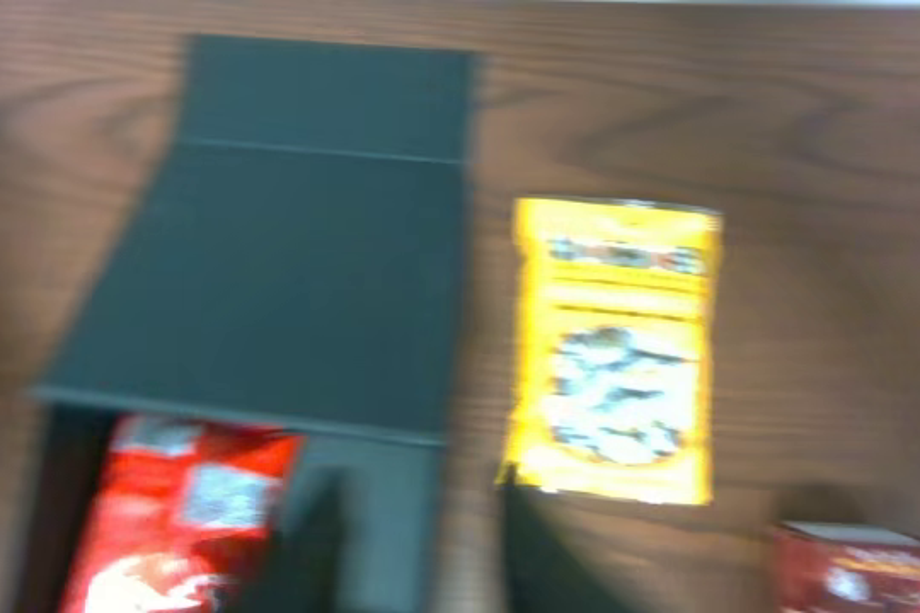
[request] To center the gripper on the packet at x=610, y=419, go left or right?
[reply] Right.
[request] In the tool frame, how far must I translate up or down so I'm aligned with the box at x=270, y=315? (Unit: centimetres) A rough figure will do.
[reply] Down: 6 cm.
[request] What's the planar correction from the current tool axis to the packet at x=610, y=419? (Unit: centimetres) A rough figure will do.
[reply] Right: 12 cm and down: 13 cm.
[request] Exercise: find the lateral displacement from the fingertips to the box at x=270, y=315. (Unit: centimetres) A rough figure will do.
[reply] Left: 8 cm.
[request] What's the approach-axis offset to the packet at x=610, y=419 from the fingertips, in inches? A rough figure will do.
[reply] 8 in.
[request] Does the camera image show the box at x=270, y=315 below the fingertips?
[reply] No.
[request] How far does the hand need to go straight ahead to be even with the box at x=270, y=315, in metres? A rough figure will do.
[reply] 0.20 m.
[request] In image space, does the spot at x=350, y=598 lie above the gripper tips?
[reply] No.
